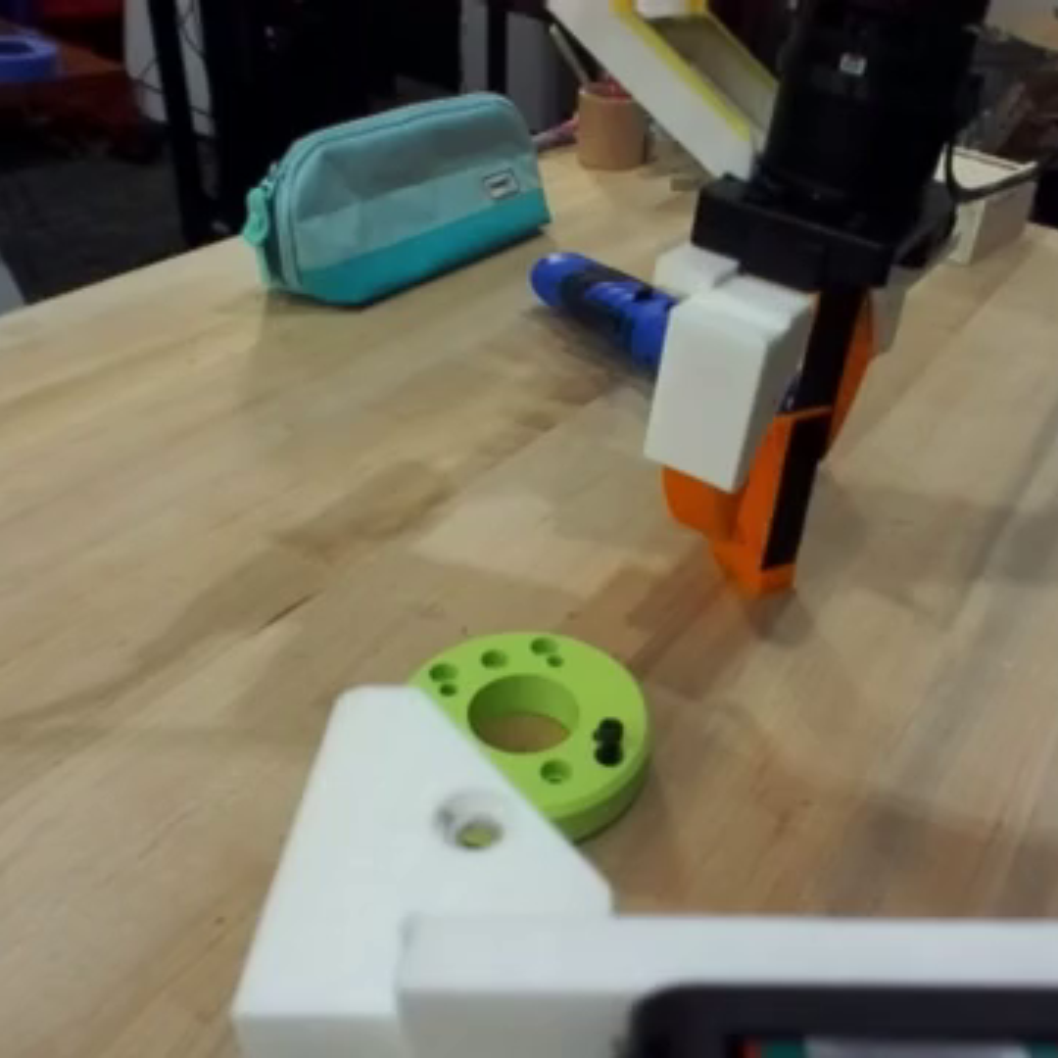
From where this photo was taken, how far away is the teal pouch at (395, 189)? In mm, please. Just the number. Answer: 640
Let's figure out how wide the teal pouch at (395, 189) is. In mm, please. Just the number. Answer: 99
